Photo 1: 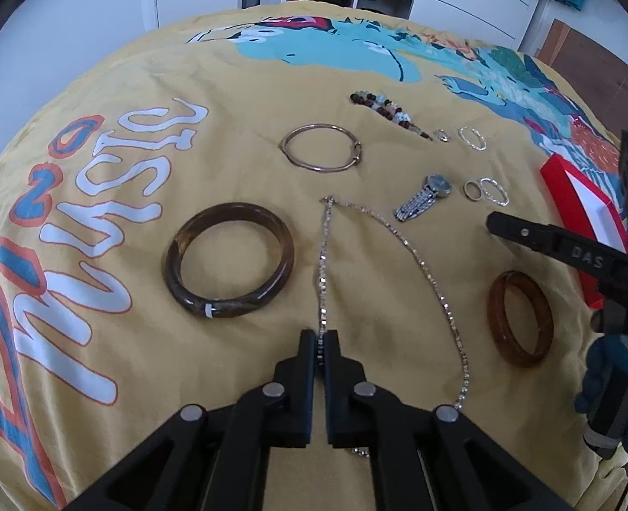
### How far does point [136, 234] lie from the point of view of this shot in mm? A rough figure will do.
Around 141 mm.

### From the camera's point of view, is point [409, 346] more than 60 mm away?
yes

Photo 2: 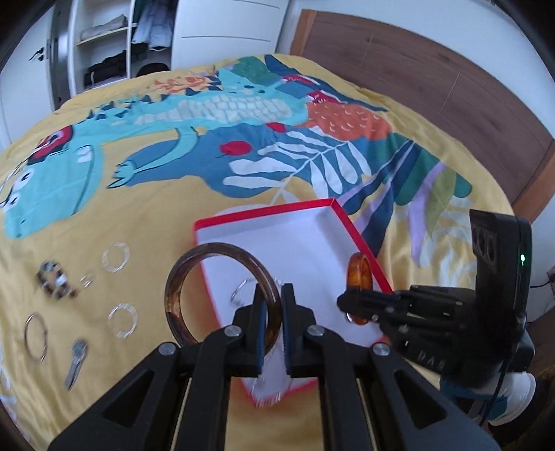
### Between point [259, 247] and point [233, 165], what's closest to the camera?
That would be point [259, 247].

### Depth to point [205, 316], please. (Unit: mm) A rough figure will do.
It's 210 mm away.

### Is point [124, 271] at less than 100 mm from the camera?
no

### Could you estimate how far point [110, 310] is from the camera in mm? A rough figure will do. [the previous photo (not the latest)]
Roughly 112 mm.

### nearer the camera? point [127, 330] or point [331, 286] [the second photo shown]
Point [127, 330], by the look of it.

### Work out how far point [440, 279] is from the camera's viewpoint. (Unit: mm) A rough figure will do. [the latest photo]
Depth: 288 mm.

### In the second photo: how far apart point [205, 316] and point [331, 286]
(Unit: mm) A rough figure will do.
Straight line: 161 mm.

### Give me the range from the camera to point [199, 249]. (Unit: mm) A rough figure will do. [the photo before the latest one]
Maybe 144 mm.

